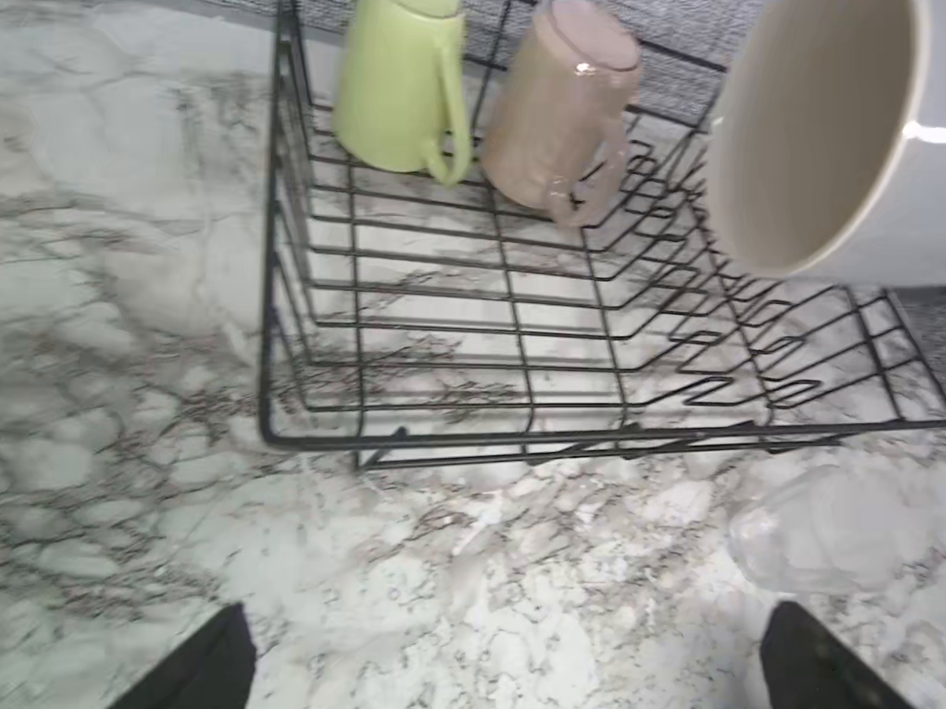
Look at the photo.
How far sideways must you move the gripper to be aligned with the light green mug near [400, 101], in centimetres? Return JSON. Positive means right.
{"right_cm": -6.3}
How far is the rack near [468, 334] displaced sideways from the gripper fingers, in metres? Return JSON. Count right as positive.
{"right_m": -0.020}
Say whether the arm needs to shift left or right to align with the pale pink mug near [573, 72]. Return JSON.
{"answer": "right"}
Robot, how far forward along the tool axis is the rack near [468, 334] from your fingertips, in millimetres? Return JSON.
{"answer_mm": 266}
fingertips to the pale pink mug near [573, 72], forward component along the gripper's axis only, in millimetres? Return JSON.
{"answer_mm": 309}
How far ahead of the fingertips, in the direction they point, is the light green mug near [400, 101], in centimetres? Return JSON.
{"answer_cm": 30.6}
